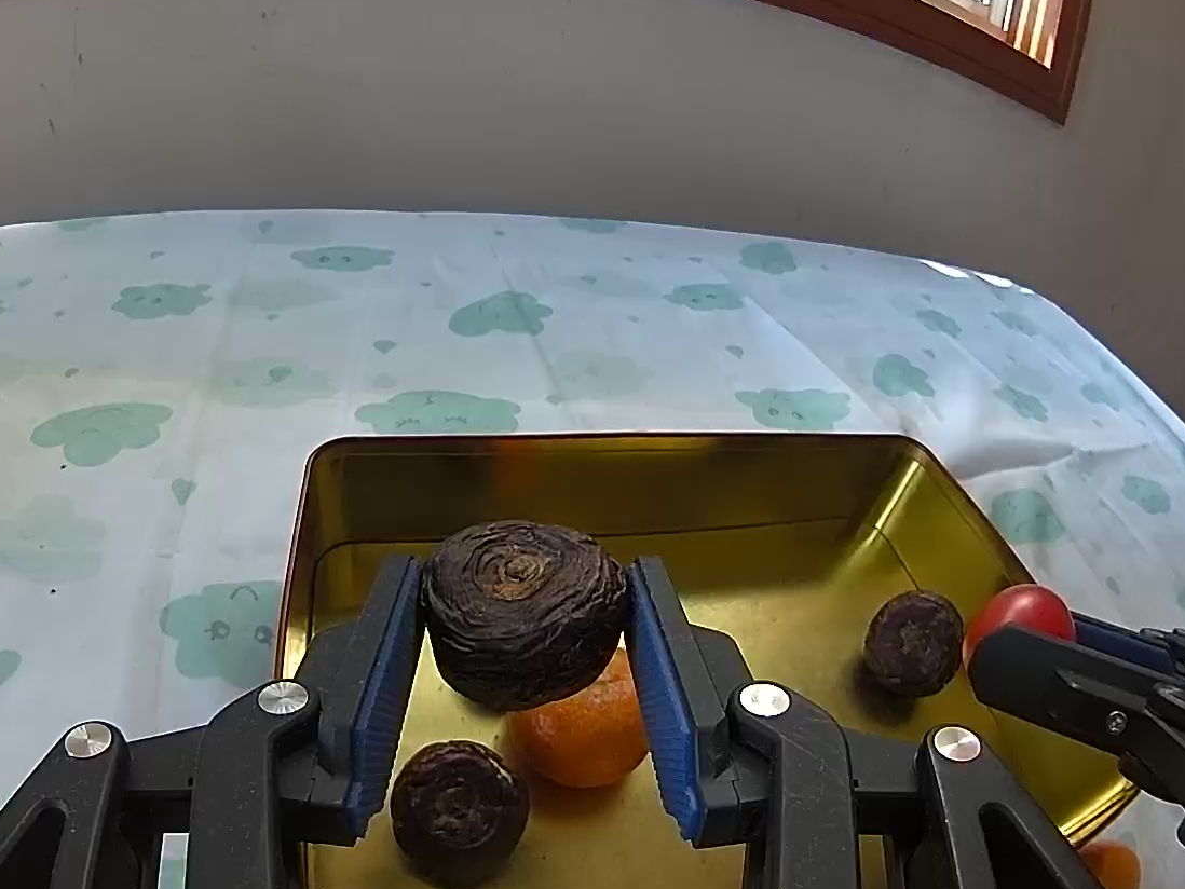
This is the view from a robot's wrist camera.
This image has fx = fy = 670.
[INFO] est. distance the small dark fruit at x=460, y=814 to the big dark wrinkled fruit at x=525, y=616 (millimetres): 69
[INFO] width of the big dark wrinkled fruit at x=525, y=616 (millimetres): 35
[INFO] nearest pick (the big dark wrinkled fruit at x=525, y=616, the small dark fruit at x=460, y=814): big dark wrinkled fruit
